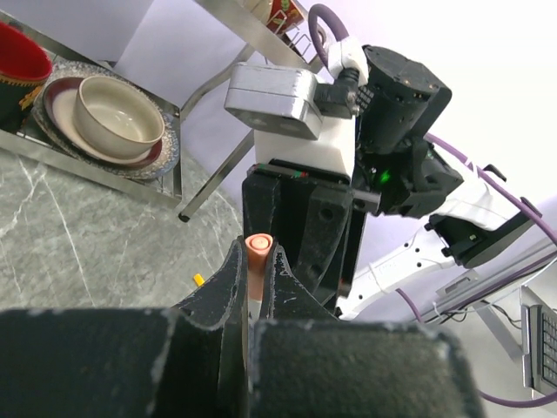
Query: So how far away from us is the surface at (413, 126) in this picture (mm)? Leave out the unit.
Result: 249
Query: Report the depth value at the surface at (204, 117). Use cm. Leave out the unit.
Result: 86
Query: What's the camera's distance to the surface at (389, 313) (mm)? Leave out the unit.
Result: 872
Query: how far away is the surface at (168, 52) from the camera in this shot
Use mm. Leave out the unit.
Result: 842
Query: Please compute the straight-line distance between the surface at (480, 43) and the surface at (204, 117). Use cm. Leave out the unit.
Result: 62
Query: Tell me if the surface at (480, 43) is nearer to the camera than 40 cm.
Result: no
